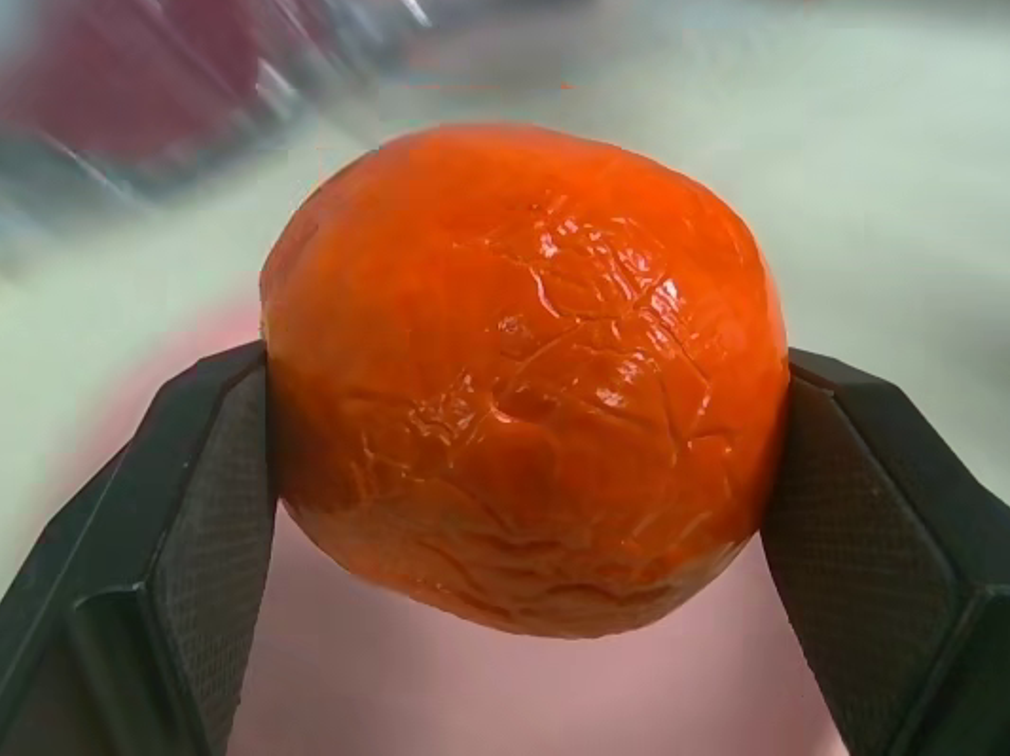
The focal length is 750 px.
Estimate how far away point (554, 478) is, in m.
0.07
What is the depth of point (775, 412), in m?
0.08
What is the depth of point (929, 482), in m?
0.07
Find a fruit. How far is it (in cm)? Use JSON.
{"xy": [525, 330], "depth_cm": 7.4}
